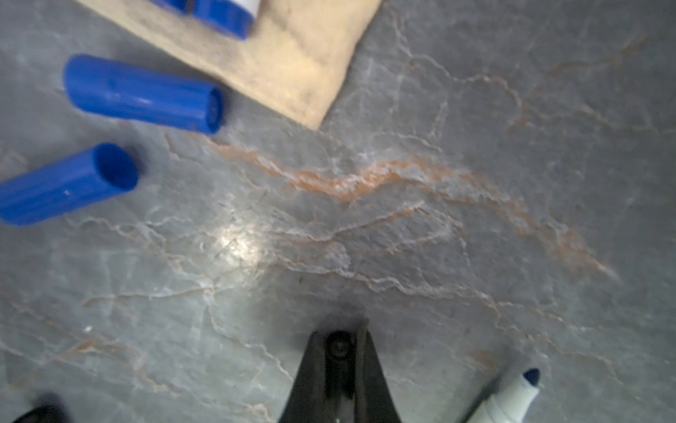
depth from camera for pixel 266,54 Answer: 6.6 centimeters
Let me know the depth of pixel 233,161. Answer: 8.0 centimeters
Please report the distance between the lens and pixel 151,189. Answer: 8.2 centimeters
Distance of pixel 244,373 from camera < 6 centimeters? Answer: no
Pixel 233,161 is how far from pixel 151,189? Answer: 2.8 centimeters
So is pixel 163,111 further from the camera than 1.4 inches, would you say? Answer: yes
